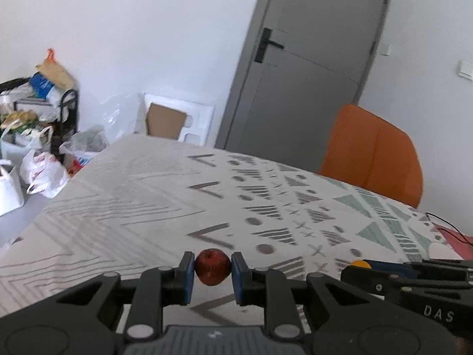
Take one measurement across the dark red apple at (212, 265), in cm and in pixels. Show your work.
Actual span: about 2.1 cm
Edge pixels: (212, 248), (212, 286)
Span in the image = 286 - 248 = 38 px
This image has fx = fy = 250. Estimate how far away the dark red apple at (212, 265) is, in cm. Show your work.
Distance from the camera = focal length * actual span / span in the image = 250 * 2.1 / 38 = 13.8 cm
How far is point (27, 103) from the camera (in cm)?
124.0
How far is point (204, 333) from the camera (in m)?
0.059
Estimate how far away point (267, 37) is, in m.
1.256
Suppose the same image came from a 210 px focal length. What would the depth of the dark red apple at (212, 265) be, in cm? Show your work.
Distance from the camera = focal length * actual span / span in the image = 210 * 2.1 / 38 = 11.6 cm
